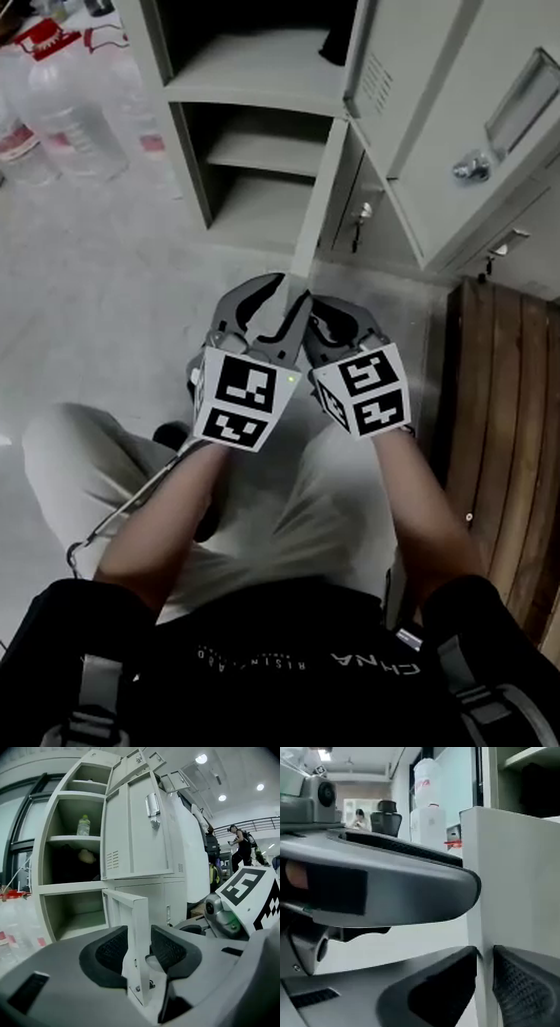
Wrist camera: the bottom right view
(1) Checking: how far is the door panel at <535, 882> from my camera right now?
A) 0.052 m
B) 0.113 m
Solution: B
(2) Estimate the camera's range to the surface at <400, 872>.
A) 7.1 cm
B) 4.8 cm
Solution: A
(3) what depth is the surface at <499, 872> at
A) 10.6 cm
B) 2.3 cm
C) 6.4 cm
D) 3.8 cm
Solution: A
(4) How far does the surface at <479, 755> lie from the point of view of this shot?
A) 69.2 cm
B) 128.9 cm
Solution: B
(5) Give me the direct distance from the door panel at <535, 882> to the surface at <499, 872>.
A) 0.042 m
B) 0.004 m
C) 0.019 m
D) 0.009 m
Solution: A
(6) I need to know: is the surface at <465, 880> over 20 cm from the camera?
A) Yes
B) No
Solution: B
